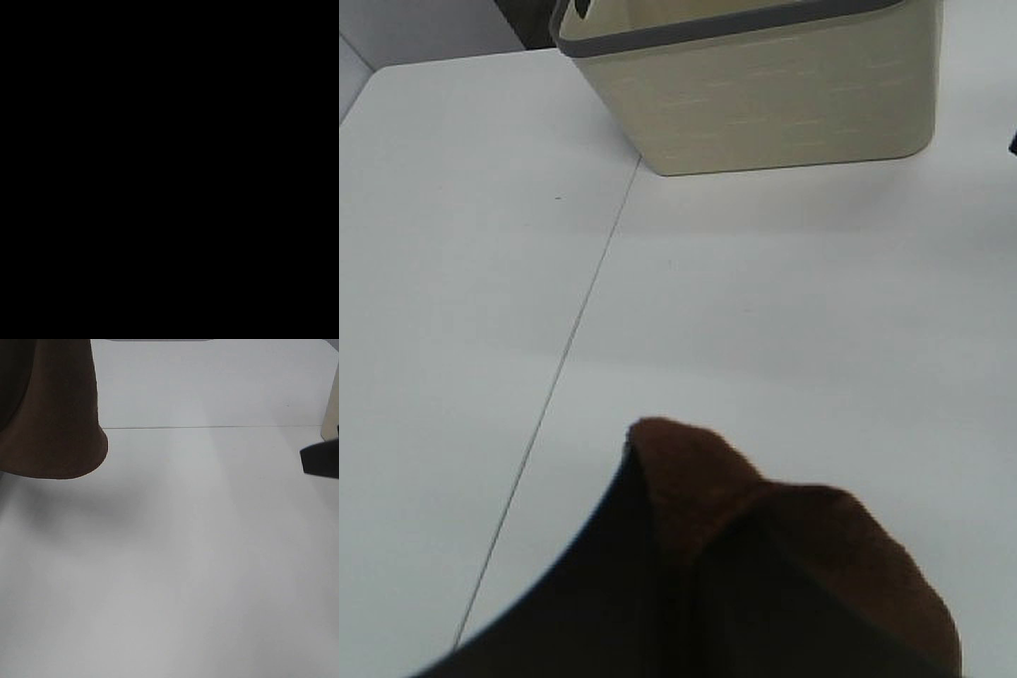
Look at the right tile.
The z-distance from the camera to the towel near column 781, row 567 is 8.0 centimetres.
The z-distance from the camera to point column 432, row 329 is 83.3 centimetres.
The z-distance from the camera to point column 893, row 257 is 65.0 centimetres.
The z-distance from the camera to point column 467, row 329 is 81.2 centimetres.
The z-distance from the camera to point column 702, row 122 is 70.5 centimetres.
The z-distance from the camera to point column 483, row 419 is 74.2 centimetres.
